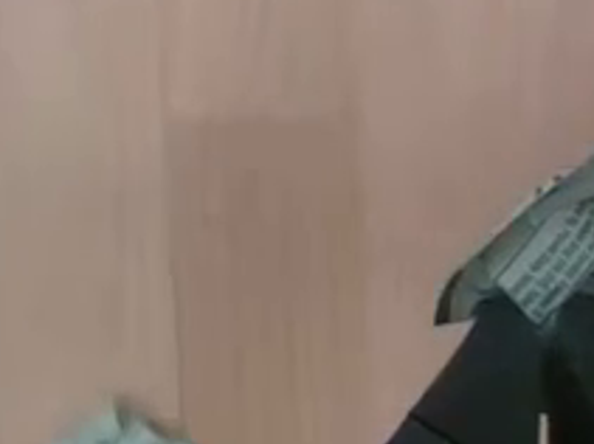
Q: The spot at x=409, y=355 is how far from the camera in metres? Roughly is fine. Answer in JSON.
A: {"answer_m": 0.21}
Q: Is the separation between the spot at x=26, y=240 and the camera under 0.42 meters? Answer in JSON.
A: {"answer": true}
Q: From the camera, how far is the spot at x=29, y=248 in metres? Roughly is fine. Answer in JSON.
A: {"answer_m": 0.22}
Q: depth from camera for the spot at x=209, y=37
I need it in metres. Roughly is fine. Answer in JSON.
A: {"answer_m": 0.21}
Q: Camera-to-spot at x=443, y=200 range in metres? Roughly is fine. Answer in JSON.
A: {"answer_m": 0.20}
